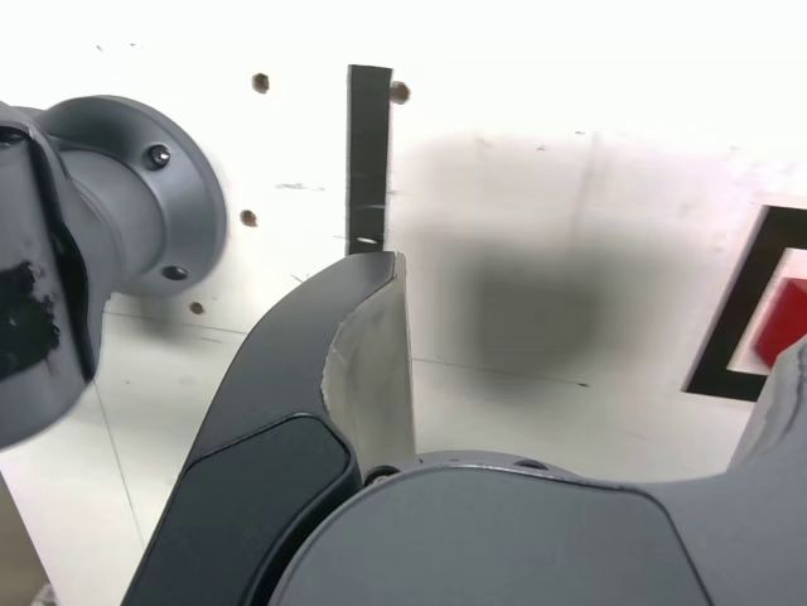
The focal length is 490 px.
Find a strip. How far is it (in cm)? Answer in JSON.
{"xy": [368, 152], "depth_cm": 23.1}
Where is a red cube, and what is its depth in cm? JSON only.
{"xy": [783, 323], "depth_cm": 24.2}
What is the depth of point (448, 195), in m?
0.236
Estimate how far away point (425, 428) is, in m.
0.307
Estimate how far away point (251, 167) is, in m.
0.243
